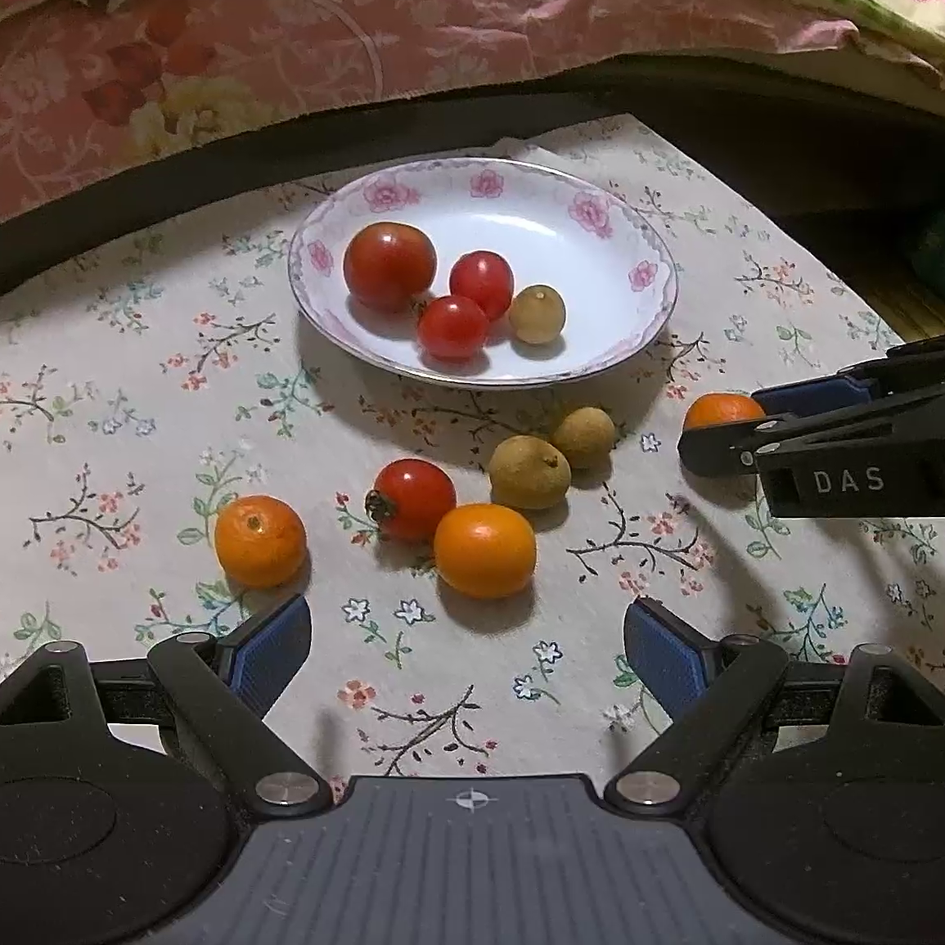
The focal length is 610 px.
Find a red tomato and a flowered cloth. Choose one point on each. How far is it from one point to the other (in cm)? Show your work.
Red tomato: at (389, 258), depth ≈ 25.0 cm
Flowered cloth: at (61, 449), depth ≈ 22.6 cm
Offset across the image ≈ 16.6 cm
Depth offset = 25.0 − 22.6 = 2.4 cm
Straight-line distance = √(offset across the image² + depth offset²) = √(16.6² + 2.4²) = 16.8 cm
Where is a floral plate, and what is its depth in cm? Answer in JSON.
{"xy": [561, 231], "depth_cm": 31.4}
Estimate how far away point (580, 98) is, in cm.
38.3
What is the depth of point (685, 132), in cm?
46.0
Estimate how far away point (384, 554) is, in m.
0.211
